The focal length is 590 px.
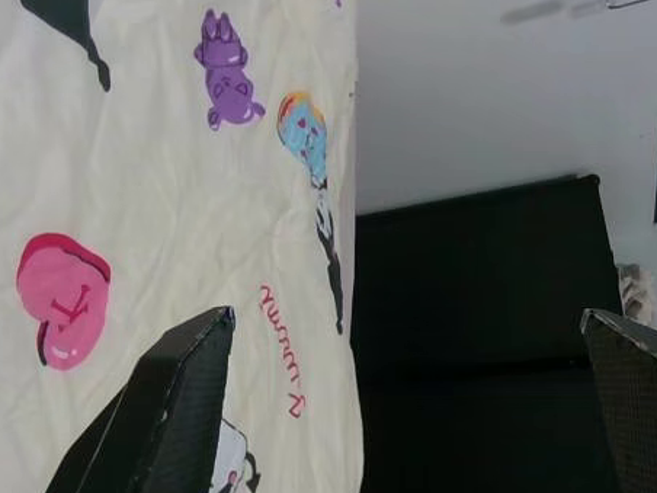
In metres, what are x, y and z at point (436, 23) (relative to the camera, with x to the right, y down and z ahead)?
(0.201, -0.411, 1.037)

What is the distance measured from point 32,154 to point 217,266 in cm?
20.0

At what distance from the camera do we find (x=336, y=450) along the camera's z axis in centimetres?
69.2

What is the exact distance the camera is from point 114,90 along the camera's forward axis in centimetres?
38.7

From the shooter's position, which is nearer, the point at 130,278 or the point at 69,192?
the point at 69,192

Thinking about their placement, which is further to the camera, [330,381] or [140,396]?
[330,381]

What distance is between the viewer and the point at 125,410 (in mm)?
78

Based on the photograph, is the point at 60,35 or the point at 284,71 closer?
the point at 60,35

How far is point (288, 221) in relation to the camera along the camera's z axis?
646 millimetres

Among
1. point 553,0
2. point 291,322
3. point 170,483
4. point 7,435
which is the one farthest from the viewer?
point 553,0

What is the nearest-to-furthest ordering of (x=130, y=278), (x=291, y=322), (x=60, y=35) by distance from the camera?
(x=60, y=35) < (x=130, y=278) < (x=291, y=322)

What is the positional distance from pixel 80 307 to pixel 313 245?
0.387 m

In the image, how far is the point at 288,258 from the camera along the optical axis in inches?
24.93

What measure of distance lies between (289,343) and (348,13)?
1.768 feet

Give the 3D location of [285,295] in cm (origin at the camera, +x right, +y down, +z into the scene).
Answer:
(-4.4, 5.1, 61.3)

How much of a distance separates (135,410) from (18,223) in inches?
10.41

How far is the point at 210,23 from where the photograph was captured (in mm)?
527

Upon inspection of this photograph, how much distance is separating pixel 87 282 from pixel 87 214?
0.041 m

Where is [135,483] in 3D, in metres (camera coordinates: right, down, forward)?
(-0.022, 0.028, 0.068)

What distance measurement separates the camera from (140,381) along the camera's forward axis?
0.271 ft

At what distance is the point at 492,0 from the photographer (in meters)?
0.993

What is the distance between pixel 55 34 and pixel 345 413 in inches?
21.76

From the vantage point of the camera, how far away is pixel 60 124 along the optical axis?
0.336 m
